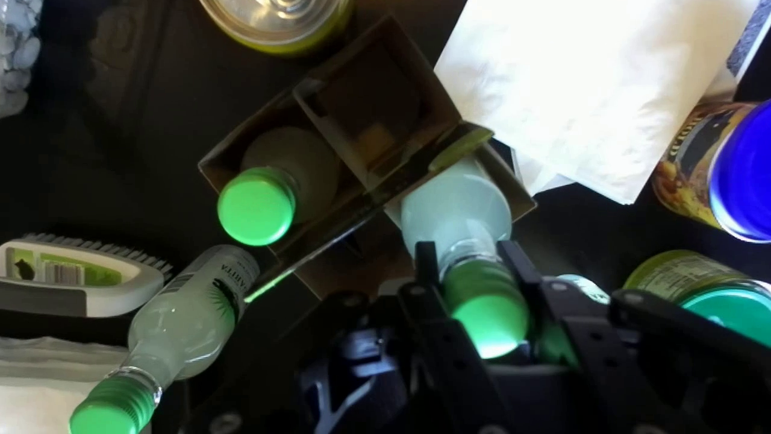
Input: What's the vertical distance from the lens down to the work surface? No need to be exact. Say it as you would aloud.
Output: thirty-two centimetres
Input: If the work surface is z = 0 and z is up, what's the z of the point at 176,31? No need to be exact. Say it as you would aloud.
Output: zero centimetres
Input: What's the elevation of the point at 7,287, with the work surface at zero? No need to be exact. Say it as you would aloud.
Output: seven centimetres
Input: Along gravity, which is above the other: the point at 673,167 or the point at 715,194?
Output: the point at 715,194
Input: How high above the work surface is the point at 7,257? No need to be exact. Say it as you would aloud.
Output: three centimetres
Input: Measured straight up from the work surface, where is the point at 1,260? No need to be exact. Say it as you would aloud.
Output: three centimetres
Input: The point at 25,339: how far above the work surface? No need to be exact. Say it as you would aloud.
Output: four centimetres
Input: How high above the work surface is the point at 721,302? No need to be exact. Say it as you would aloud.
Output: seven centimetres
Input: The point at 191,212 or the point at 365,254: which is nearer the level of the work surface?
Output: the point at 191,212
